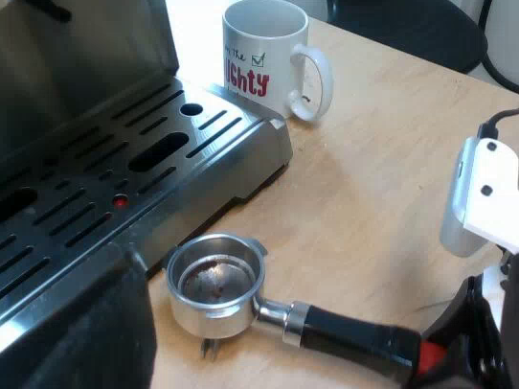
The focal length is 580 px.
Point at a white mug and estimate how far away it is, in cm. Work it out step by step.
Location: (263, 80)
Endpoints: (224, 59), (327, 59)
Span in the image = 327 - 224 = 103 px
Physical span ≈ 10.0 cm
Distance = focal length * physical span / span in the image = 580 * 10.0 / 103 = 56.3 cm
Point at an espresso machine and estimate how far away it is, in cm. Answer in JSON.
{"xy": [124, 156], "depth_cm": 43.6}
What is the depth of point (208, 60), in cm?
65.6
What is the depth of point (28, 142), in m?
0.43
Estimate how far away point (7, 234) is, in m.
0.37
